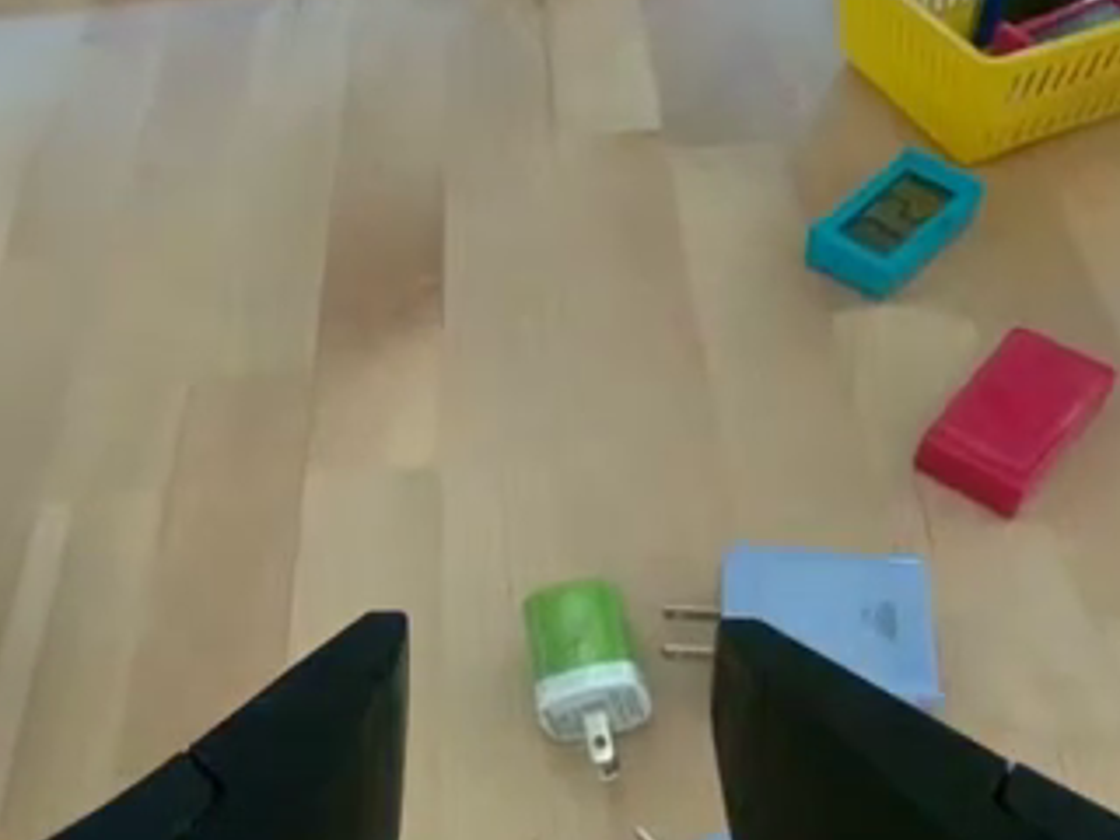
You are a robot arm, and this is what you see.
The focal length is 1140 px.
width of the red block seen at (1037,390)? around 3.4 cm
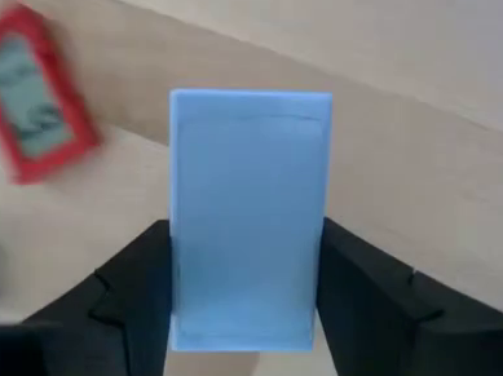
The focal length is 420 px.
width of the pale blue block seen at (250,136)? around 3.3 cm
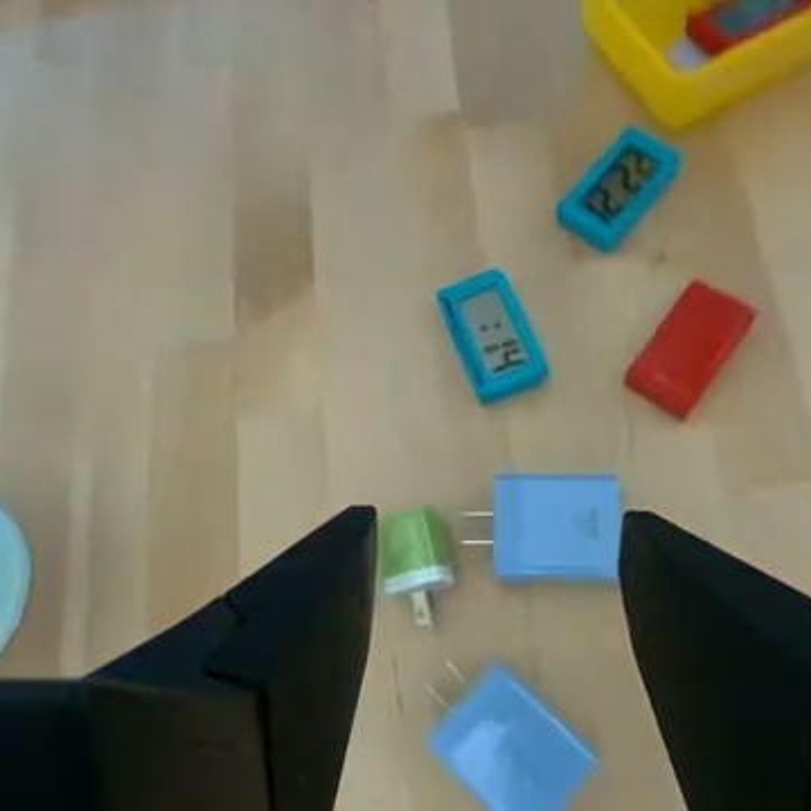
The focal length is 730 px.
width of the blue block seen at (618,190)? around 3.8 cm
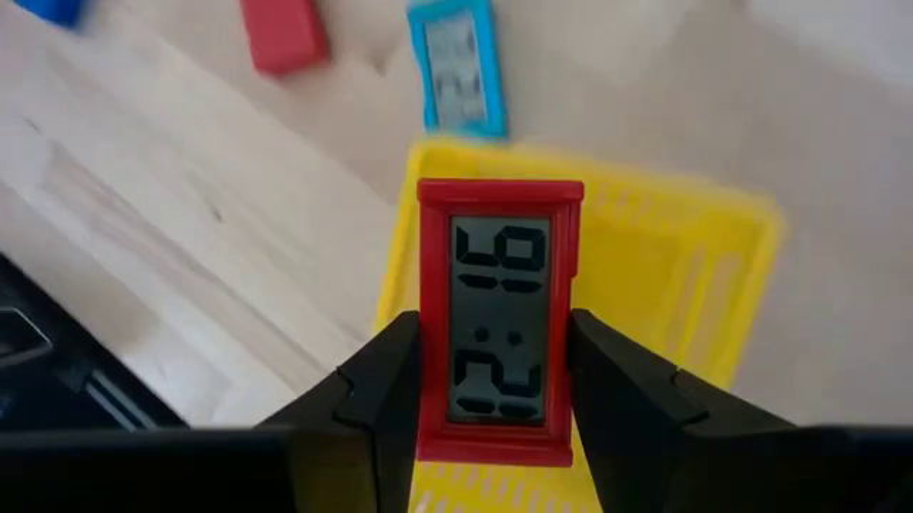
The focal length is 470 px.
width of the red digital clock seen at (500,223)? around 3.1 cm
